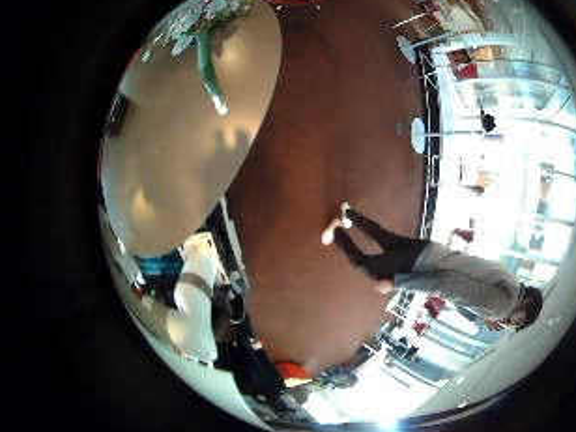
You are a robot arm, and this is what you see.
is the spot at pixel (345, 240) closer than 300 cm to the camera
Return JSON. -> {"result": true}
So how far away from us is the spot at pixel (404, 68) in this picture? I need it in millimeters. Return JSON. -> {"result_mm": 861}
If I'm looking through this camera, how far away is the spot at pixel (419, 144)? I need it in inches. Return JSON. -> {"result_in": 54.2}
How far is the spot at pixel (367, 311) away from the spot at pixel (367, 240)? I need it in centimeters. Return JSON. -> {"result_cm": 177.3}
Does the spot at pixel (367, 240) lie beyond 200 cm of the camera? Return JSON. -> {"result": false}
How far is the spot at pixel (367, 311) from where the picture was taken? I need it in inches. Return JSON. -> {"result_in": 88.5}
